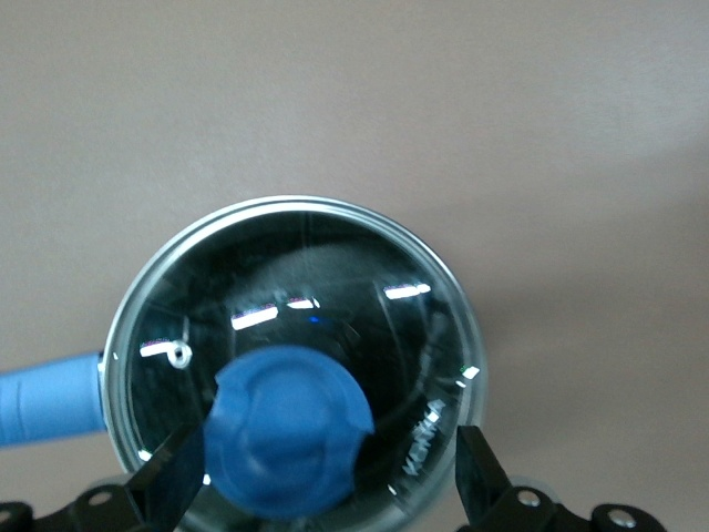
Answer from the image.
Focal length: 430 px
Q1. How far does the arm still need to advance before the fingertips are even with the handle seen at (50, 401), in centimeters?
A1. It's 3.0 centimeters.

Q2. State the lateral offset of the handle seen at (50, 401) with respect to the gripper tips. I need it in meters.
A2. Just about 0.130 meters to the left.

